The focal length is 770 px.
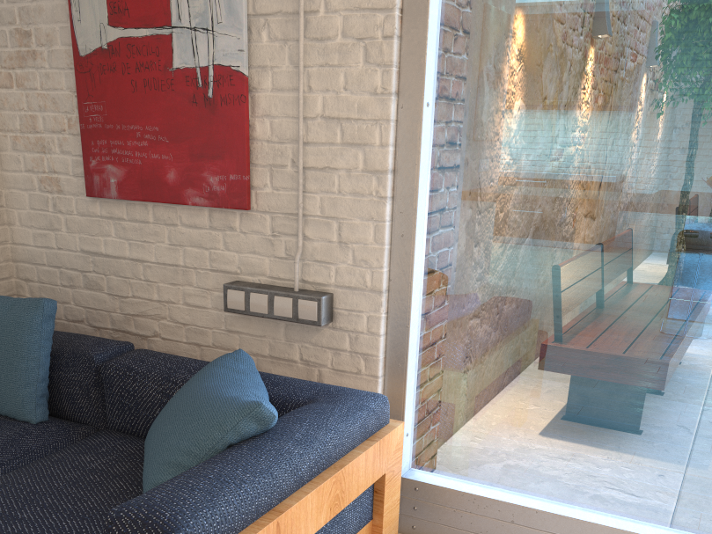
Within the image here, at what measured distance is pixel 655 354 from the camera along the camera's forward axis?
2.29m

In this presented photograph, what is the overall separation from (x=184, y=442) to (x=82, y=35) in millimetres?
1679

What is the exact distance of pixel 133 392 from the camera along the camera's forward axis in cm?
251

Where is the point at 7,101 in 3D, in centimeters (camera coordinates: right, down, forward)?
(-137, -63, 320)

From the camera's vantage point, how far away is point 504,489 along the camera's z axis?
2551 millimetres

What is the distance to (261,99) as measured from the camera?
2669mm

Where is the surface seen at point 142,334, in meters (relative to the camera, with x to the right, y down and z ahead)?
(-0.86, 0.27, 3.07)

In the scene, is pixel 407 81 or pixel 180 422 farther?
pixel 407 81

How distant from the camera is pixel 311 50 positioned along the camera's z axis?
2.57m

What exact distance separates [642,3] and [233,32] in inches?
47.9

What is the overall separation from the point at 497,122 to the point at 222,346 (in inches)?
49.4

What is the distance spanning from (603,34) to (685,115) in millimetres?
312

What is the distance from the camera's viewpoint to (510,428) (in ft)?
8.26

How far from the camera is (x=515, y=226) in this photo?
7.99ft

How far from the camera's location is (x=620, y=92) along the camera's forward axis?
2263mm

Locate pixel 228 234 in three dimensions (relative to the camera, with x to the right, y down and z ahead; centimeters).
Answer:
(-45, -11, 281)

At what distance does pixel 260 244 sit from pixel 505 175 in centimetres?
86

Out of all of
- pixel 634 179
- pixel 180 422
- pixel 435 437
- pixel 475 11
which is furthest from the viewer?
pixel 435 437

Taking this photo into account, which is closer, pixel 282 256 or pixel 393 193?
pixel 393 193

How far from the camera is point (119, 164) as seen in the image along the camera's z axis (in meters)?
2.94

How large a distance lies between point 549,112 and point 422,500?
1.32 meters

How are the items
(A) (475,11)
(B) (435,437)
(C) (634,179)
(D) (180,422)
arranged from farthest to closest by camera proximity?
1. (B) (435,437)
2. (A) (475,11)
3. (C) (634,179)
4. (D) (180,422)

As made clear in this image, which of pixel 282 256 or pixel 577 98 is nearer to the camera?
pixel 577 98
